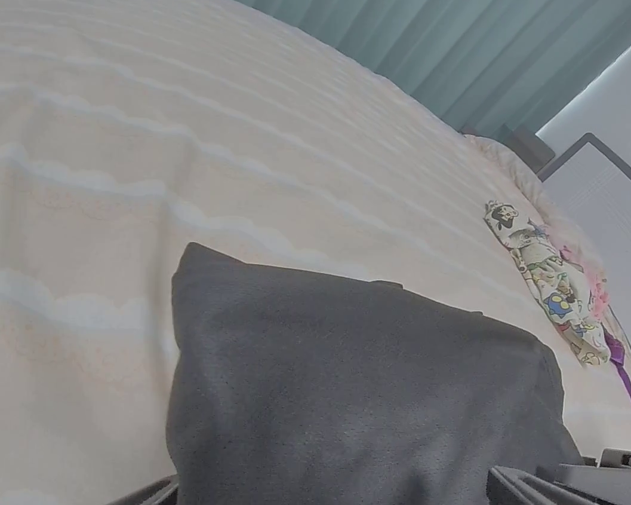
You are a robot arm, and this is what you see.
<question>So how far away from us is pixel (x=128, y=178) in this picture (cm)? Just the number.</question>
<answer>16.4</answer>
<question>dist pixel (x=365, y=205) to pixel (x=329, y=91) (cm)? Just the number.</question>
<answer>32.4</answer>
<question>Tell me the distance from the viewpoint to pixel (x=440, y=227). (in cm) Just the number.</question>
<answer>35.0</answer>
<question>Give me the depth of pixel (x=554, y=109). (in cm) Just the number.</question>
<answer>141.0</answer>
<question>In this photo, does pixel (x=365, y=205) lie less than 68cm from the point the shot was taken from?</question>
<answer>yes</answer>
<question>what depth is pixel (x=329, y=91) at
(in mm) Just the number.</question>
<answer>510</answer>
